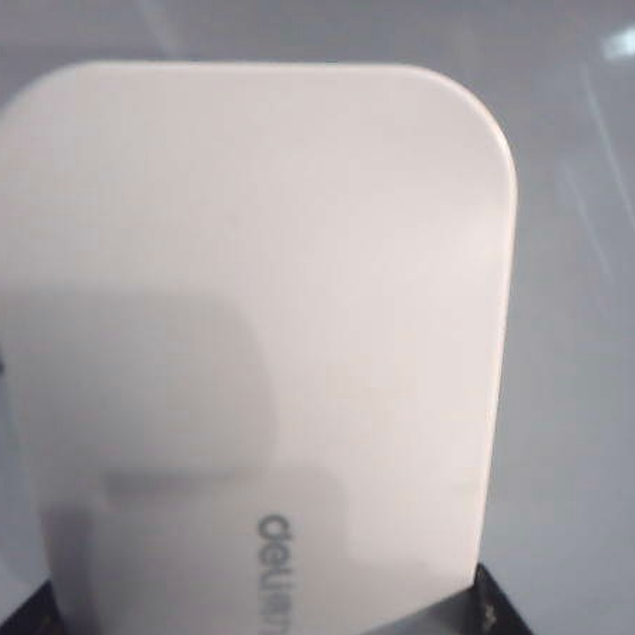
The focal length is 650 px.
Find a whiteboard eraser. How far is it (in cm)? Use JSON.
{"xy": [248, 343], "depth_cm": 8.3}
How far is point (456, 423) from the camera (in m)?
0.089
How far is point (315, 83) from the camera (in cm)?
7.4
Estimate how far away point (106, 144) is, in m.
0.073
